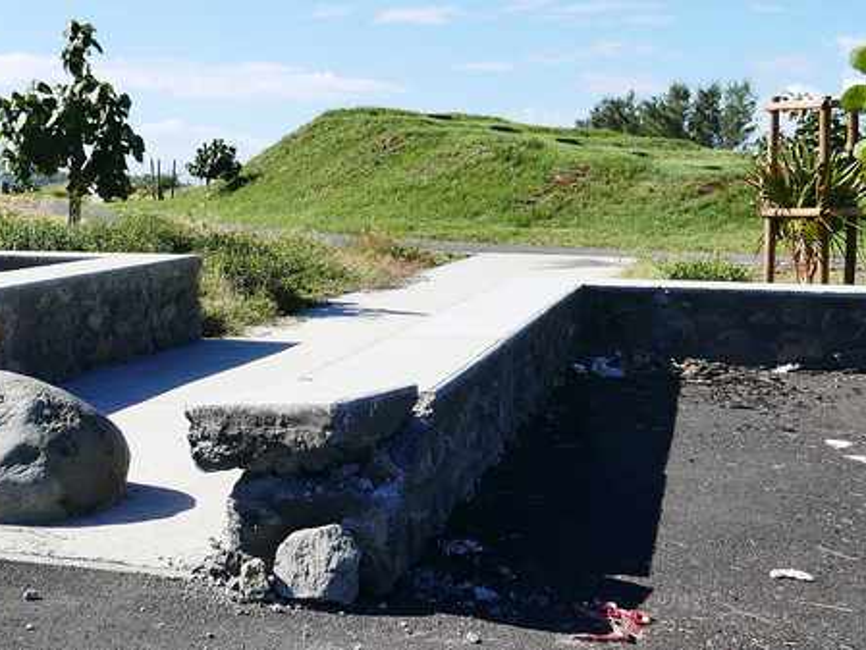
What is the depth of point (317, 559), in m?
5.094
